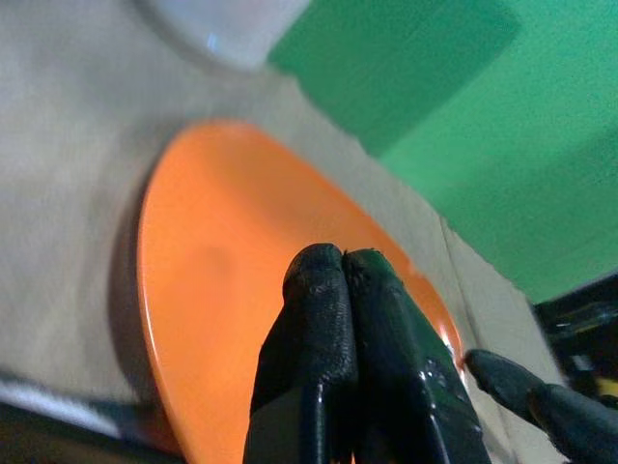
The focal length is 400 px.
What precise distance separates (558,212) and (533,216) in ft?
0.095

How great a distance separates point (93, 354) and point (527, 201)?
0.487 m

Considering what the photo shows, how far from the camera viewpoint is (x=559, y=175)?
448mm

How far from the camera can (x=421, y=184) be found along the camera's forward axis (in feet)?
1.521

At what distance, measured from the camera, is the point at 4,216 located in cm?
13.0

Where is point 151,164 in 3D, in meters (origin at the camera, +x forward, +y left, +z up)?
(0.189, 0.078, 0.033)

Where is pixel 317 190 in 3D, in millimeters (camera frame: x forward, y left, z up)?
(277, -3, 29)

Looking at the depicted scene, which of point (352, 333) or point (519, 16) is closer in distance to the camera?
point (352, 333)

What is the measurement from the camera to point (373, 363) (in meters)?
0.062

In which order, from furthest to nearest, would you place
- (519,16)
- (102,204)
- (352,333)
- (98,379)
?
(519,16)
(102,204)
(98,379)
(352,333)

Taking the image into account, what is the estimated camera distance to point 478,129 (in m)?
0.411

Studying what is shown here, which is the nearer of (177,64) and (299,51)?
(177,64)

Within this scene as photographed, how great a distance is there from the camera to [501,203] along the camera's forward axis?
0.479 m

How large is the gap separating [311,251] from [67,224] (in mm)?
106

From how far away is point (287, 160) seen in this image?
0.264 meters

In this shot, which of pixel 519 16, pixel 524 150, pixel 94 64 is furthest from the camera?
pixel 524 150

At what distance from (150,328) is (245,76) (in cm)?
23.4

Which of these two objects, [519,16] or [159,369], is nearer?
[159,369]

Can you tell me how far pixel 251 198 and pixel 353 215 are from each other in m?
0.095

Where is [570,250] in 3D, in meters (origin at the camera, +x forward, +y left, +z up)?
(0.528, -0.347, -0.024)

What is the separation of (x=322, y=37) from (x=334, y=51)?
0.017 metres

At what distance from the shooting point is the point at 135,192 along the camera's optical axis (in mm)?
173

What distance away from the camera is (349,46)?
35.5 centimetres
